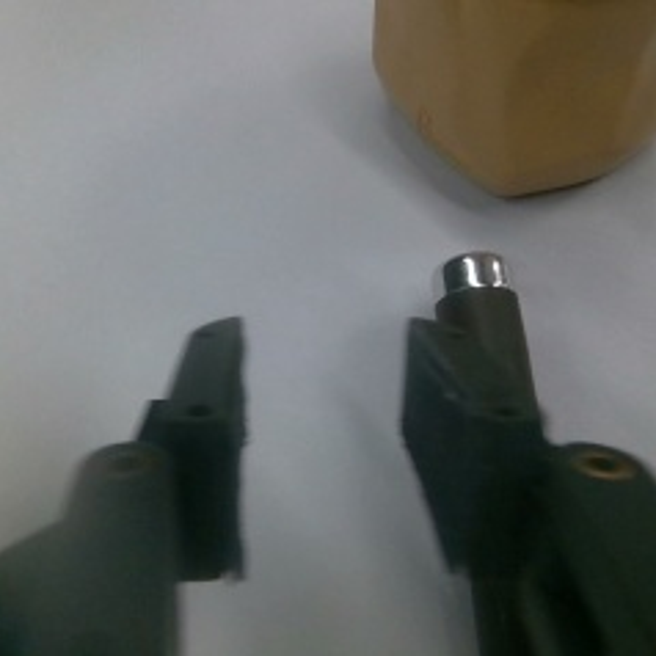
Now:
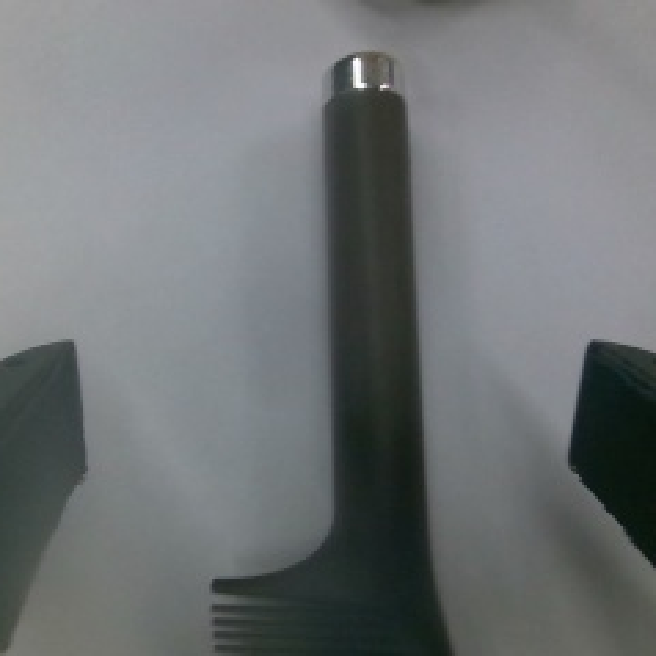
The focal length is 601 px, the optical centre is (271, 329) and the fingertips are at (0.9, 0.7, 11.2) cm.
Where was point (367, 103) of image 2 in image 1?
[484, 299]
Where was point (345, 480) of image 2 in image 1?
out of view
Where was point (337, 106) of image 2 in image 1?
[453, 302]
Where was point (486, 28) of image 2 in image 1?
[579, 230]
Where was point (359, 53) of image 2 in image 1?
[469, 254]
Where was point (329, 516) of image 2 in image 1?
out of view
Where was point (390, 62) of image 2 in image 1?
[499, 261]
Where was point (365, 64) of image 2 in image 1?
[477, 265]
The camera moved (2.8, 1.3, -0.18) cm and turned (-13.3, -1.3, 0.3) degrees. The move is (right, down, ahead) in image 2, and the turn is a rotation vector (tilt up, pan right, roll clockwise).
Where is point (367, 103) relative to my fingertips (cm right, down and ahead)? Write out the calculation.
Same point in image 1: (484, 299)
Lens distortion: small
With the camera's turn undone = (484, 299) rotated by (13.3, 1.3, -0.3) degrees = (508, 153)
Shift in x = 508 − 367 = 141 px
Pixels from centre = 508 − 271 = 237 px
Depth = (focal length × move right − pixels from centre × move ahead) ÷ shift = (601 × 2.8 − 237 × (-0.18)) ÷ 141 = (1682.8 − (-42.66)) ÷ 141 = 1725.46 ÷ 141 = 12.2 cm
Right of the camera = (x − centre x) × depth ÷ focal length = (367 − 271) × 12.2 ÷ 601 = 1.9 cm
Down from the camera = (y − centre y) × depth ÷ focal length = (103 − 329) × 12.2 ÷ 601 = -4.6 cm
From the fingertips = (right, down, depth) − fingertips = (1.9, -4.6, 12.2) − (0.9, 0.7, 11.2) = (1.0, -5.3, 1.0) cm
Is that point where the fingertips would close? no
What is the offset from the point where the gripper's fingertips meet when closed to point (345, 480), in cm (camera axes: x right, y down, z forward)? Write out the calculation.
Same point in image 1: out of view, so can't triangulate
Depth by eye ≈ 10.0 cm
Right of the camera = (x − centre x) × depth ÷ focal length = (345 − 271) × 10.0 ÷ 601 = 1.2 cm
Down from the camera = (y − centre y) × depth ÷ focal length = (480 − 329) × 10.0 ÷ 601 = 2.5 cm
From the fingertips = (right, down, depth) − fingertips = (1.2, 2.5, 10.0) − (0.9, 0.7, 11.2) = (0.3, 1.8, -1.2) cm
Is that point where the fingertips would close? maybe
